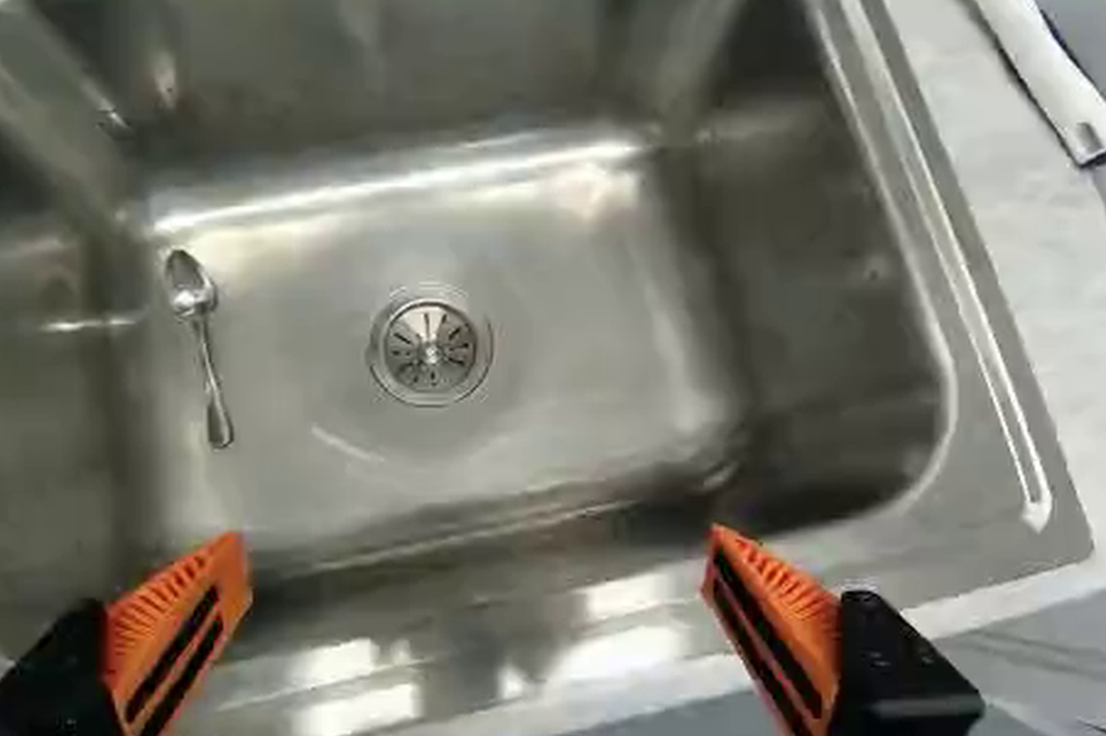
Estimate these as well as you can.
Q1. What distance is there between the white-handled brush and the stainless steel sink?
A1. Approximately 32.2 centimetres.

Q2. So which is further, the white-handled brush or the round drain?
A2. The round drain.

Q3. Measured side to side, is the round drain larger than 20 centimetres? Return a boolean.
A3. False

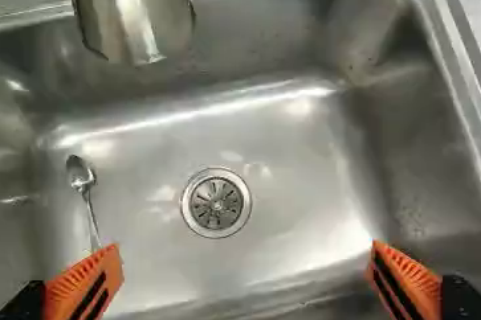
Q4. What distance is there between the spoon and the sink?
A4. Approximately 36.4 centimetres.

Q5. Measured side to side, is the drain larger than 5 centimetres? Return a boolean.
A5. True

